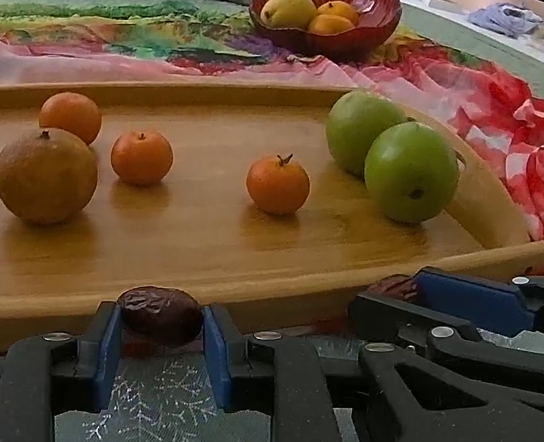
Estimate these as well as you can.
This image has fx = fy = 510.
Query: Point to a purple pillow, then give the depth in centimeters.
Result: not in view
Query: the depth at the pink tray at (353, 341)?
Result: pink tray not visible
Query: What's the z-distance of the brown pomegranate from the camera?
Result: 22.1 cm
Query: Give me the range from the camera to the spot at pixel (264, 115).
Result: 41.4 cm
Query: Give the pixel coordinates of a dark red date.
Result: (160, 315)
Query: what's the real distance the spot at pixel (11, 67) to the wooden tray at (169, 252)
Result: 30.3 cm
